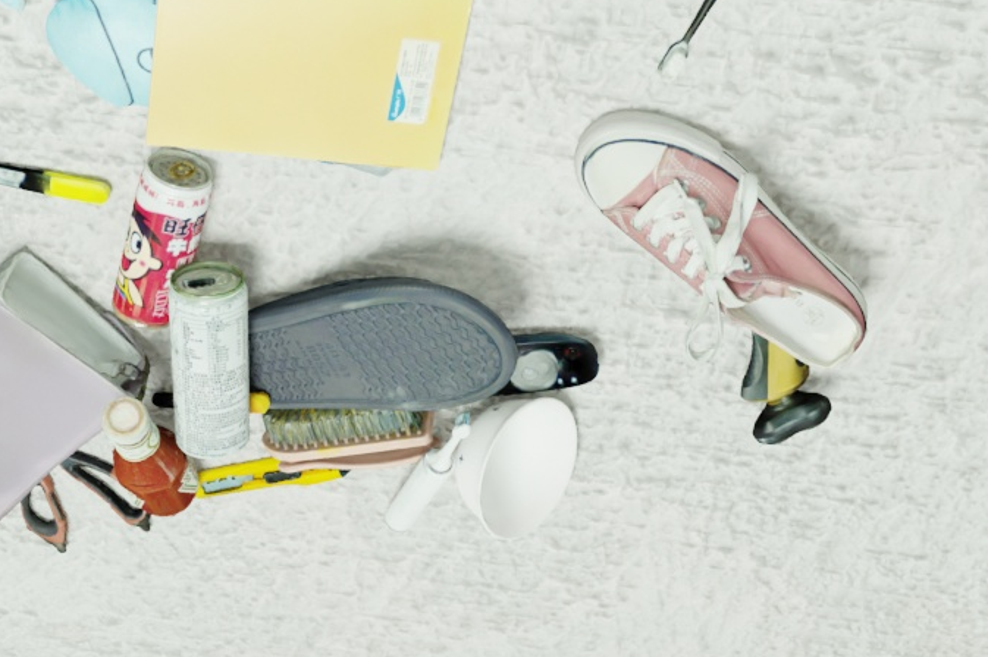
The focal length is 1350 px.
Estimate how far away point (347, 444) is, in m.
1.055
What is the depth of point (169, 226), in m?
0.978
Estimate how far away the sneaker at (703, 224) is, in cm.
91.2
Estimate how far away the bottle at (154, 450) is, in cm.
106.7
